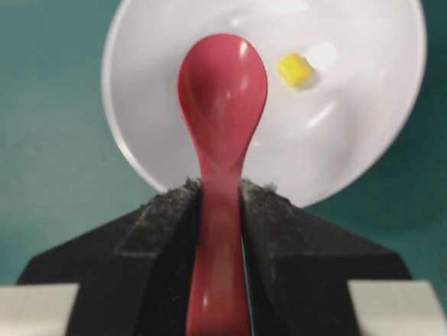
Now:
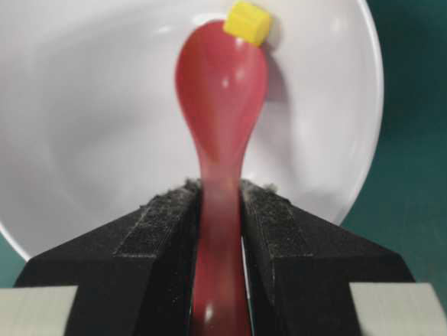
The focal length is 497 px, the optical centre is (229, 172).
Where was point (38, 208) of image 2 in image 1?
[163, 143]
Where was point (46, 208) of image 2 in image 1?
[168, 144]
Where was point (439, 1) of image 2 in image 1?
out of view
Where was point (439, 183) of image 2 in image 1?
out of view
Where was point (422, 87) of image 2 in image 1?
out of view
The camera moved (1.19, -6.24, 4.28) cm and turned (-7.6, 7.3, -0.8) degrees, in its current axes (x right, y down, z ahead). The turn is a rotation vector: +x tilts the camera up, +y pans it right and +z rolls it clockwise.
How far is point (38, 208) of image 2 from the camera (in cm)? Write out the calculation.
Same point in image 1: (163, 143)
Lens distortion: small
Corrected for the turn = (163, 143) rotated by (7.6, -7.3, 0.8) degrees = (96, 73)
Shift in y = 73 - 208 = -135 px
Pixels from centre = 73 - 172 = -99 px
Depth = (focal length * move down - pixels from centre * move ahead) / shift = (497 * (-6.24) - (-99) * 4.28) / (-135) = (-3101.28 - (-423.72)) / (-135) = -2677.56 / (-135) = 19.8 cm
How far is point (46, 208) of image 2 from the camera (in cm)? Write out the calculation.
Same point in image 1: (168, 144)
Lens distortion: small
Corrected for the turn = (168, 144) rotated by (7.6, -7.3, 0.8) degrees = (102, 74)
Shift in y = 74 - 208 = -134 px
Pixels from centre = 74 - 172 = -98 px
Depth = (focal length * move down - pixels from centre * move ahead) / shift = (497 * (-6.24) - (-98) * 4.28) / (-134) = (-3101.28 - (-419.44)) / (-134) = -2681.84 / (-134) = 20.0 cm
